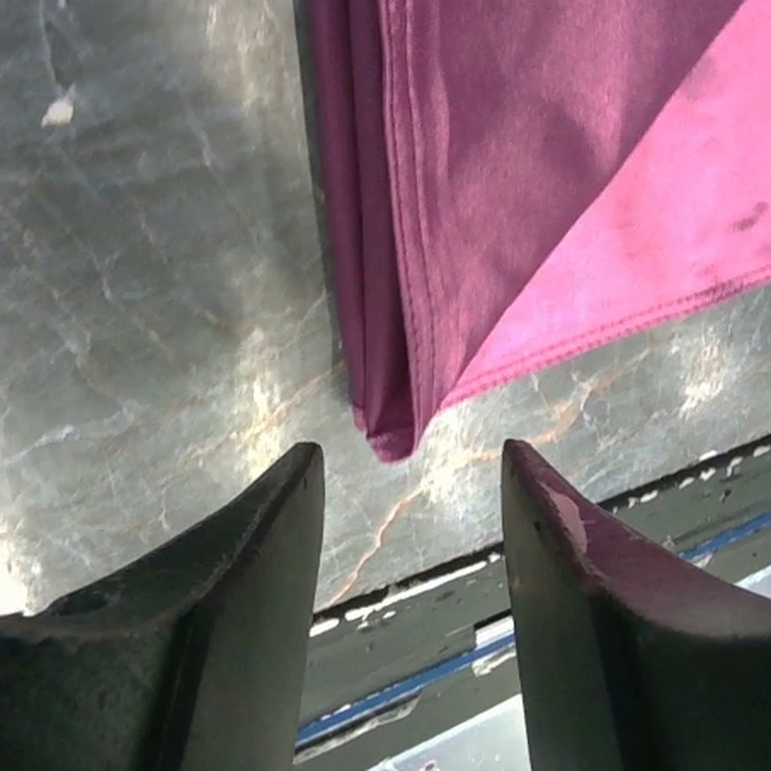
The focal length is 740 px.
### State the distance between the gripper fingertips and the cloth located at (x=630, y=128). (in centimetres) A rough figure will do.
9

